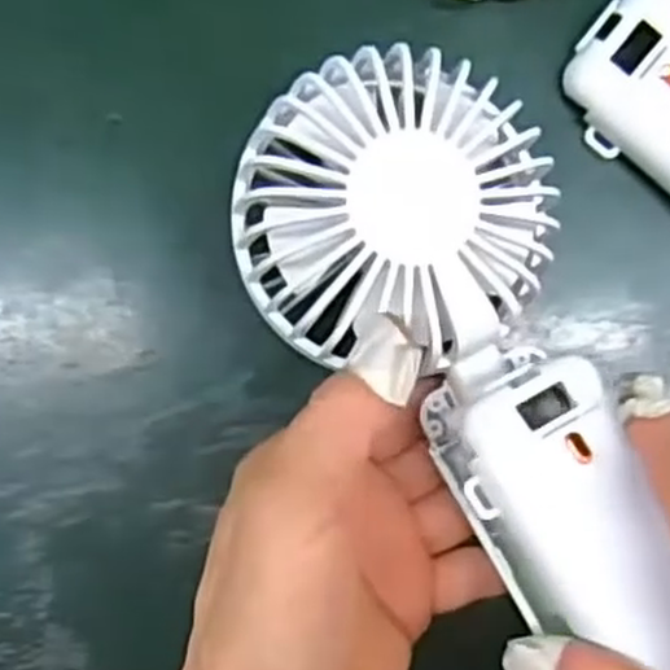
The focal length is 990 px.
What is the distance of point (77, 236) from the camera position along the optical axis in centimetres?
29.4

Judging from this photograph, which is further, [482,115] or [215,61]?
[215,61]

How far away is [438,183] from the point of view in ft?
0.831

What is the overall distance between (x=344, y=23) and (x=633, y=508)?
16.5 centimetres

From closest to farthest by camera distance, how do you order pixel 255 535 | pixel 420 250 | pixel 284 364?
1. pixel 255 535
2. pixel 420 250
3. pixel 284 364

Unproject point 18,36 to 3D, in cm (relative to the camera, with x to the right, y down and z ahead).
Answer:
(-8.9, -8.4, 29.3)

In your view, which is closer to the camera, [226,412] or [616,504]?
[616,504]

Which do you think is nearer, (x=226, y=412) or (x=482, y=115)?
(x=482, y=115)

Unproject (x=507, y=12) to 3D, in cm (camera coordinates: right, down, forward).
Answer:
(5.1, -9.5, 30.0)

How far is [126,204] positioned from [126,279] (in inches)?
0.85

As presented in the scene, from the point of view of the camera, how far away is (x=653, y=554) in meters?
0.225

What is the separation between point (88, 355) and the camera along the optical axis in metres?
0.295

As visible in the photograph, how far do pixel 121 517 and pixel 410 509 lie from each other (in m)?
0.089

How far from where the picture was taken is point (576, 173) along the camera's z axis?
0.300 meters

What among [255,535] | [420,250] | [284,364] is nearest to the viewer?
[255,535]

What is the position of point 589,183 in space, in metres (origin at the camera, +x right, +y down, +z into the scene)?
(0.077, -0.046, 0.300)

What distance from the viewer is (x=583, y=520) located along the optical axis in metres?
0.232

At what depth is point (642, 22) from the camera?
0.928 feet

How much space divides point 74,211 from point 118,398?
0.181ft

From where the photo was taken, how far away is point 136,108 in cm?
29.3

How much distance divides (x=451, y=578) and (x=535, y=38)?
6.33 inches

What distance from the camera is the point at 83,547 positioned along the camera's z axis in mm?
296

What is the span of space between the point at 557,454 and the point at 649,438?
0.023m
